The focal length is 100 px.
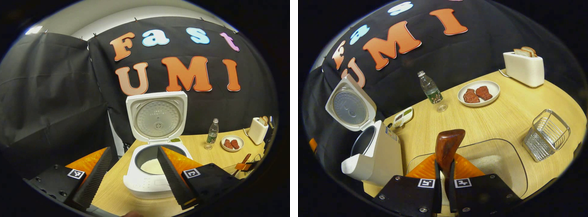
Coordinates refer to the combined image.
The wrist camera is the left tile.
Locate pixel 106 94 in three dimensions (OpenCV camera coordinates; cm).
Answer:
(-41.2, -17.2, 98.2)

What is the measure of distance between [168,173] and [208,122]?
0.753m

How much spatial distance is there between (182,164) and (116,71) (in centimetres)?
95.5

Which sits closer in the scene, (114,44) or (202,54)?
(202,54)

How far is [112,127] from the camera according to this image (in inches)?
43.09

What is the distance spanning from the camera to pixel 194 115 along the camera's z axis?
2.257ft

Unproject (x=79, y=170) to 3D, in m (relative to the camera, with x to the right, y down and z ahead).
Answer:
(-0.064, 0.073, 0.063)

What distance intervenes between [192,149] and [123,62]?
3.172 ft

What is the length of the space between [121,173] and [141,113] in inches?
14.87

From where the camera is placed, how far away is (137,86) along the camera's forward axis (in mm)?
817

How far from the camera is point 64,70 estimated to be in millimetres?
534

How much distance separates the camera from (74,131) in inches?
22.34

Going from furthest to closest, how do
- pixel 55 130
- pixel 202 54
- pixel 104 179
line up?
pixel 202 54 → pixel 55 130 → pixel 104 179

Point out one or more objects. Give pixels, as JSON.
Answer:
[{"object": "cooker", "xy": [150, 184]}]

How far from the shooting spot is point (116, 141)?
1.157 m

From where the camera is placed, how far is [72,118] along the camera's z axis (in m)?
0.576

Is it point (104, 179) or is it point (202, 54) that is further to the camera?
point (202, 54)

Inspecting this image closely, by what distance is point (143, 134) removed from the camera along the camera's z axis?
1.420 feet
